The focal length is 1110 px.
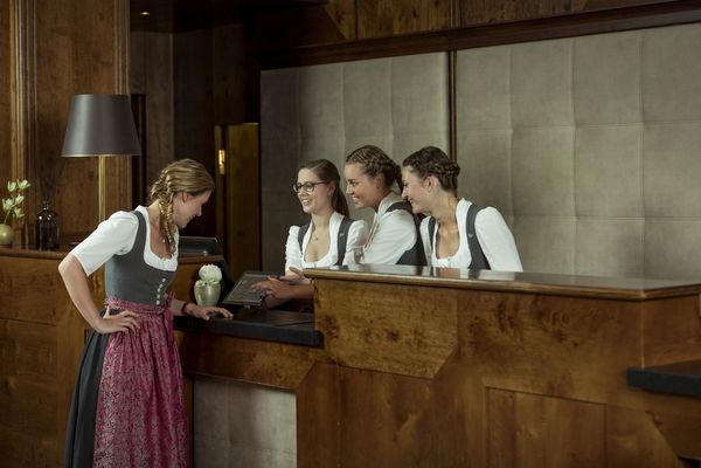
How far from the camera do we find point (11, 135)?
593 centimetres

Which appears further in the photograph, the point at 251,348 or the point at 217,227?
the point at 217,227

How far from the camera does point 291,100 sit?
7.29m

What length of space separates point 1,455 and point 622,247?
3.16 m

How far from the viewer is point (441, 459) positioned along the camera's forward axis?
3381 mm

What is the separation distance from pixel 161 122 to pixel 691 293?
6654mm

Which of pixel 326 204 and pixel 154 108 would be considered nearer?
pixel 326 204

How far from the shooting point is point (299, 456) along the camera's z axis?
3840mm

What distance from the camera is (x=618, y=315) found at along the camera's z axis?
2.87m

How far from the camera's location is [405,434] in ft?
11.4

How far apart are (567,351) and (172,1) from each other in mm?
5103

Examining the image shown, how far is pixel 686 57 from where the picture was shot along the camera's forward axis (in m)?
5.23

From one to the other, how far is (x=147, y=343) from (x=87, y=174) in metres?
2.39

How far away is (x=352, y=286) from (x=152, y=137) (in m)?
5.68

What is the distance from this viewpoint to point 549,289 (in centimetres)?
301

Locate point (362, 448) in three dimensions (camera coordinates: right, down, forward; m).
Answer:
(0.04, 0.70, 3.63)

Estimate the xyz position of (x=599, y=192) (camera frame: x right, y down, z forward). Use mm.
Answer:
(1261, -210, 5625)

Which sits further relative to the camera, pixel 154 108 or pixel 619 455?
pixel 154 108

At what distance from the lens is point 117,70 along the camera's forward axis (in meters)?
6.24

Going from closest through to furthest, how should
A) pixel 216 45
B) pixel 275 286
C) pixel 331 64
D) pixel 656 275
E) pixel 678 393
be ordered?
pixel 678 393, pixel 275 286, pixel 656 275, pixel 331 64, pixel 216 45

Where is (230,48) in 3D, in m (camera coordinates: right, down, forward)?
(-0.90, -1.39, 8.38)

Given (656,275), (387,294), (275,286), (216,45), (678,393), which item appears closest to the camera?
(678,393)

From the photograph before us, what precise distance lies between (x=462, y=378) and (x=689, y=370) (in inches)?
28.5
